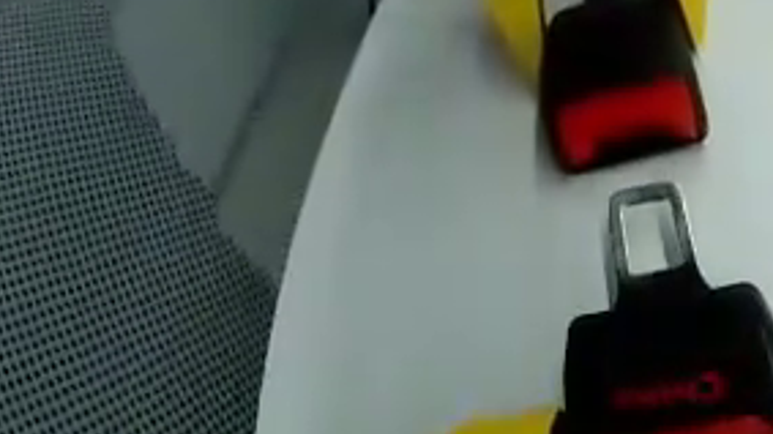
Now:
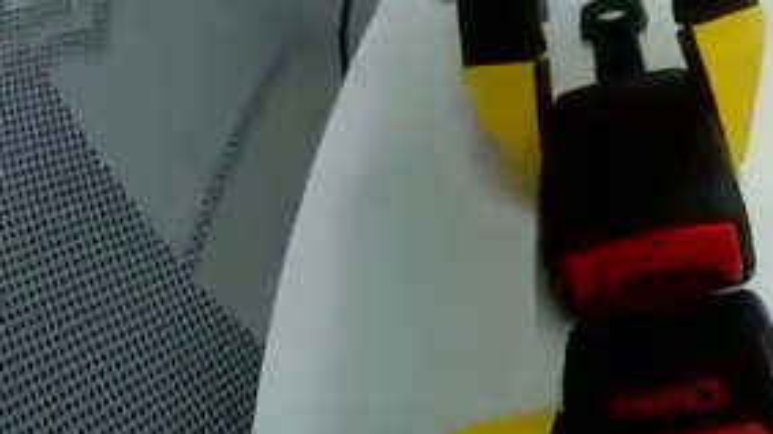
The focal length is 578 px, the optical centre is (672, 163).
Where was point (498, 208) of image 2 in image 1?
[505, 98]
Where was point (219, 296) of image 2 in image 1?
[240, 234]
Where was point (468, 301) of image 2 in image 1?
[479, 162]
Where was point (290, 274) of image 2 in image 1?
[324, 165]
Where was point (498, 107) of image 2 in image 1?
[507, 11]
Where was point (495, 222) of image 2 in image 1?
[502, 108]
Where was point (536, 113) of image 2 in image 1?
[538, 15]
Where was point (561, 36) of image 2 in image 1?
out of view
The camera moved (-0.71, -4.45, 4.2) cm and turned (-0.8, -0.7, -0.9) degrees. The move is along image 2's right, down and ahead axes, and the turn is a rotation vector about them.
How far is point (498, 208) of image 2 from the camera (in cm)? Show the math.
Same point in image 1: (505, 98)
Lens distortion: small
With the camera's turn undone = (505, 98) rotated by (0.8, 0.7, 0.9) degrees = (513, 87)
Parallax in y = 87 - 208 = -121 px
Pixels from centre = 87 - 163 = -76 px
Depth = (focal length · move down - pixels from centre · move ahead) / parallax = (578 · (-4.45) - (-76) · 4.2) / (-121) = (-2572.1 - (-319.2)) / (-121) = -2252.9 / (-121) = 18.6 cm
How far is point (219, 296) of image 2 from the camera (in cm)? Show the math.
Same point in image 1: (240, 234)
Lens distortion: too large to triangulate
Estimated depth ≈ 27.6 cm
